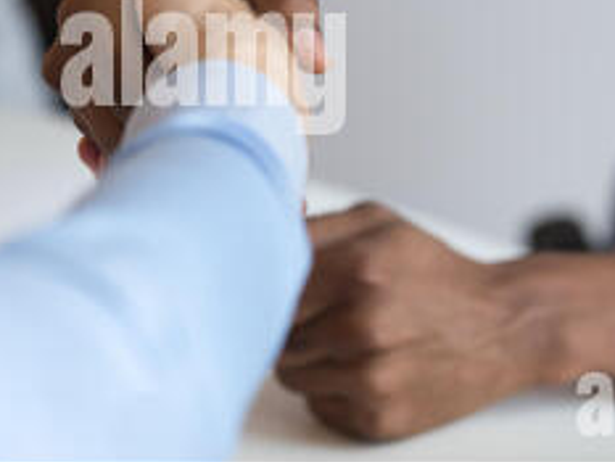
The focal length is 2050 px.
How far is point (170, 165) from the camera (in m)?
0.984
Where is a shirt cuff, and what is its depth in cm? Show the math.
Position in the image: (225, 117)
Edge pixels: (146, 91), (304, 143)
Size in the image = sqrt((304 - 146)^2 + (143 - 91)^2) = 166 px
Real size ≈ 8.5 cm
Distance from the camera = focal length * real size / size in the image = 2050 * 8.5 / 166 = 105.0 cm
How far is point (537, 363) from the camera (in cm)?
149.1
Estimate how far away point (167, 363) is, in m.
0.921
